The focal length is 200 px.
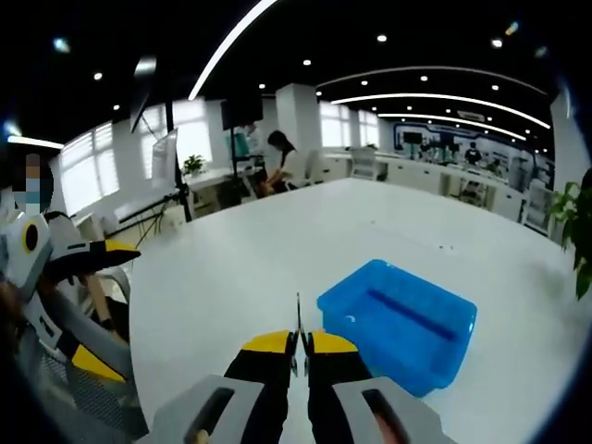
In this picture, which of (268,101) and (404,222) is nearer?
(404,222)

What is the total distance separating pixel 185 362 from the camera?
175 millimetres

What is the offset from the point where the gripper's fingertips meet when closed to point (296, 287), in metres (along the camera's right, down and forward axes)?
(-0.007, 0.017, 0.178)

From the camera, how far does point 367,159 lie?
8.777 ft

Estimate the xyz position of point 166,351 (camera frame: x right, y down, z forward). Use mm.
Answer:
(-176, 152, 184)

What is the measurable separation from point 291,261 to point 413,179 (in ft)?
8.247

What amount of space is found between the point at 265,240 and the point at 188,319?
0.256 metres

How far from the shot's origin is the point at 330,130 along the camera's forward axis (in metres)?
5.004

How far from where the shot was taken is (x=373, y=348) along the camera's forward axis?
0.517ft

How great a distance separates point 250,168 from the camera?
85.71 inches

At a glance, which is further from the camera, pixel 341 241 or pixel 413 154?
pixel 413 154

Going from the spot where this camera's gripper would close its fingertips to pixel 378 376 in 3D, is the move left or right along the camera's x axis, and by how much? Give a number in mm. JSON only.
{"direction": "right", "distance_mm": 81}

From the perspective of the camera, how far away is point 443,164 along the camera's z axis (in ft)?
12.301

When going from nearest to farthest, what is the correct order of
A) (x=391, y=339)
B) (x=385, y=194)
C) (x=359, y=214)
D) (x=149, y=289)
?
(x=391, y=339) < (x=149, y=289) < (x=359, y=214) < (x=385, y=194)

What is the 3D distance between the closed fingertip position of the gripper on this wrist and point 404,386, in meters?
0.137

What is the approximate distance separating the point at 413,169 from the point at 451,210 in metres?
1.995

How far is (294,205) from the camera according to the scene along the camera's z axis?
680mm

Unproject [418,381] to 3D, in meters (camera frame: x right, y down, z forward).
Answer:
(0.111, 0.132, 0.117)

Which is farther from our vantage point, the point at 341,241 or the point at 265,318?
the point at 341,241

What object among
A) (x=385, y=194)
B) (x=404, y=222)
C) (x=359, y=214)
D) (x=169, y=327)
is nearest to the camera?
(x=169, y=327)

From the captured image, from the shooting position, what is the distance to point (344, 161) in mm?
2994

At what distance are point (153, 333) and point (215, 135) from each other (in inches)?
184.80

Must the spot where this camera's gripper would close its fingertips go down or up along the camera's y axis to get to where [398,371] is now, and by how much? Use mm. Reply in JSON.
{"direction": "down", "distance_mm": 66}

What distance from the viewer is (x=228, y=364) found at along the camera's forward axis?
0.180m

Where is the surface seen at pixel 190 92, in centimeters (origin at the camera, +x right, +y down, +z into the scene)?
(-235.3, -317.7, 289.5)

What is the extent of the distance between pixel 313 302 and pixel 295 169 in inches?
83.91

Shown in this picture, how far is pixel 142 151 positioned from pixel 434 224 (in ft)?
15.664
